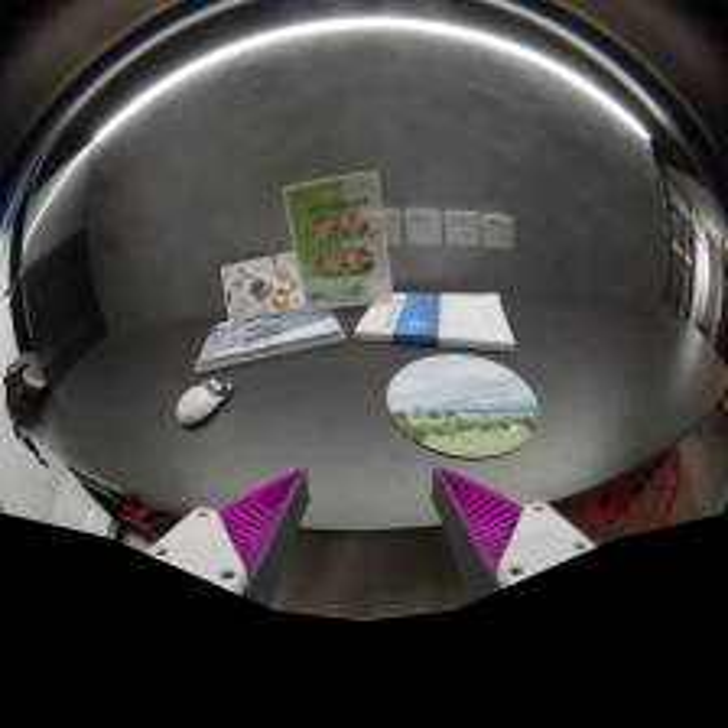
Estimate the true distance between the dark grey table at (x=326, y=440) and the small white mouse at (x=206, y=404). Roughly is fine.
The segment joining the dark grey table at (x=326, y=440) and the small white mouse at (x=206, y=404) has a length of 19 cm.
Estimate the true distance between the round mouse mat at (x=463, y=401) and pixel (x=196, y=355). Roughly is fine.
The segment joining the round mouse mat at (x=463, y=401) and pixel (x=196, y=355) has a length of 54 cm.
Estimate the true distance between the smaller card at (x=261, y=284) and the green printed card at (x=333, y=238). Roughly is fine.
The segment joining the smaller card at (x=261, y=284) and the green printed card at (x=333, y=238) has a length of 23 cm.
Estimate the true distance between pixel (x=362, y=485) and pixel (x=518, y=469). Roughly is fine.
The segment joining pixel (x=362, y=485) and pixel (x=518, y=469) has a length of 17 cm.
Estimate the true distance between pixel (x=196, y=479) and pixel (x=570, y=443). Roughly is fine.
The segment joining pixel (x=196, y=479) and pixel (x=570, y=443) has a length of 46 cm.
Estimate the true distance between pixel (x=177, y=167) and pixel (x=274, y=329). Roughly is fine.
The segment joining pixel (x=177, y=167) and pixel (x=274, y=329) has a length of 61 cm.
the camera and pixel (x=570, y=443) less than 10 cm apart?
No
Estimate the camera's range to the small white mouse at (x=206, y=404). Roughly is fine.
The small white mouse at (x=206, y=404) appears at a camera distance of 36 cm.
